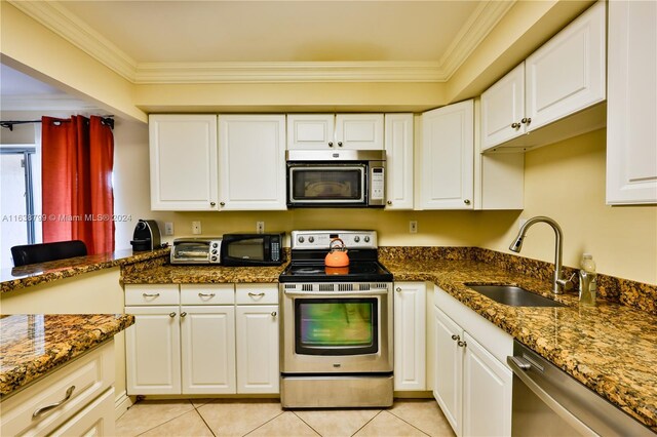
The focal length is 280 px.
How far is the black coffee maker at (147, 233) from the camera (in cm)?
227.9
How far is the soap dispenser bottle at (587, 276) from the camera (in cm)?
122.5
